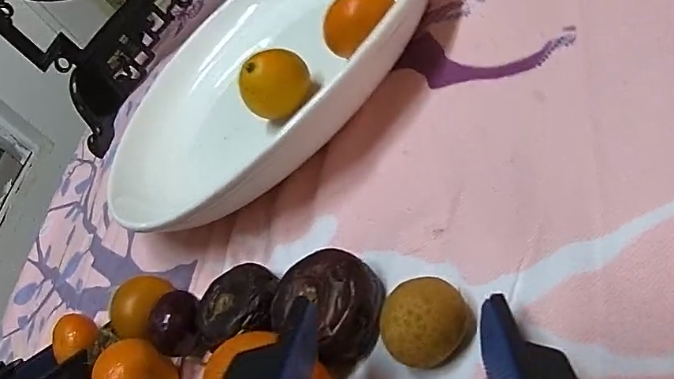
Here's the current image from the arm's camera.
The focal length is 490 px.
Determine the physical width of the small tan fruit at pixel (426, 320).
around 0.026 m
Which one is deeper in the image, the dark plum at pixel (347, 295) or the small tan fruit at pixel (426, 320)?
the dark plum
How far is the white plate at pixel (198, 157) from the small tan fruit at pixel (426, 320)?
around 0.225 m
